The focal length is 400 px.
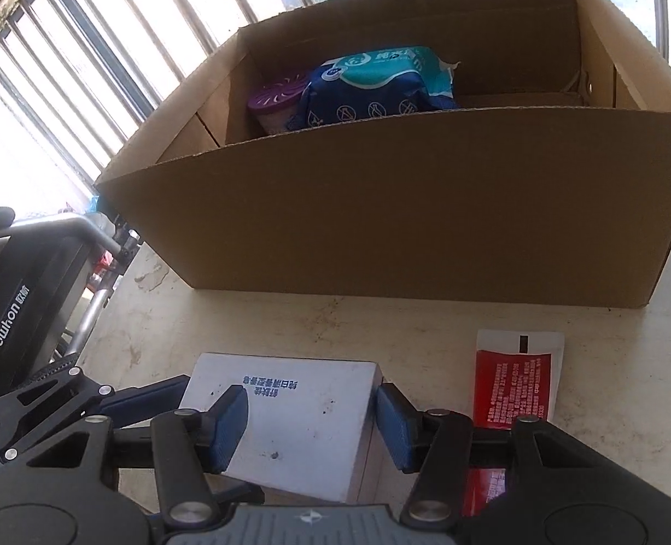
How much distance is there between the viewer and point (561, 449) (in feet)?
0.231

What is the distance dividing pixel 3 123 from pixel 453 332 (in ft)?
5.611

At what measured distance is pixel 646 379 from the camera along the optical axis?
0.474 ft

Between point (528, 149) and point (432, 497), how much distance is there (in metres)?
0.112

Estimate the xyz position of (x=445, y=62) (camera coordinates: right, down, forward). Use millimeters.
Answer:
(93, -175, 300)

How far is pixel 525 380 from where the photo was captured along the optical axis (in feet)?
0.528

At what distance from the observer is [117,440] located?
3.00 inches

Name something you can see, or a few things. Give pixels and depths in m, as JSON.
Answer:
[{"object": "red toothpaste tube", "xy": [514, 380], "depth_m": 0.163}, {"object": "open cardboard box", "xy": [402, 208], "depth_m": 0.165}, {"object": "round purple-lidded container", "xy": [276, 101], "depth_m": 0.313}]

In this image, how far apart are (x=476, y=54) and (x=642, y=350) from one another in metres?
0.252

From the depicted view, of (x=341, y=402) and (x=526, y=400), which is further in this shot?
(x=526, y=400)

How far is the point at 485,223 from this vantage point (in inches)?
6.20

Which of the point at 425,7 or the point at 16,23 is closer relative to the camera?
the point at 425,7

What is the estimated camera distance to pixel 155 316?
0.958ft

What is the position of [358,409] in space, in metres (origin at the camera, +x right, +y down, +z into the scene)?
(0.007, 0.041, 0.118)

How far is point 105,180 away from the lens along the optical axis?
0.694 feet

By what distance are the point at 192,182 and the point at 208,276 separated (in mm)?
95

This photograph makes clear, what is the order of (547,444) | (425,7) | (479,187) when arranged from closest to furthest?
1. (547,444)
2. (479,187)
3. (425,7)

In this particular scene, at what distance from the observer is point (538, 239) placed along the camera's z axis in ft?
0.505
